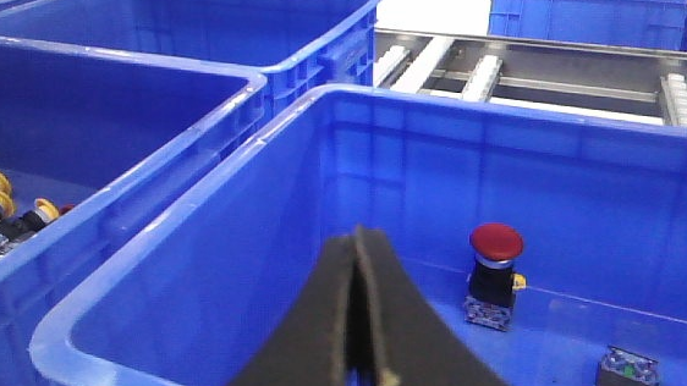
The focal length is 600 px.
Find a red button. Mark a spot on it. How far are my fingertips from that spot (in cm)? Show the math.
Where the fingertips would meet: pixel (355, 278), depth ~ 11.7 cm
Red button: pixel (498, 241), depth ~ 42.2 cm
Forward = object depth - fingertip depth = 42.2 - 11.7 = 30.5 cm
Right of the fingertips ~ 10.2 cm
Down from the fingertips ~ 5.7 cm
Straight-line distance = sqrt(forward**2 + right**2 + down**2) = sqrt(30.5**2 + 10.2**2 + 5.7**2) = 32.7 cm
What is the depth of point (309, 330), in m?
0.08
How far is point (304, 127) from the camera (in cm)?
44.5
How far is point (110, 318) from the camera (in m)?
0.27
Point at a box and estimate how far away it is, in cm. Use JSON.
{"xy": [622, 210], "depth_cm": 42.8}
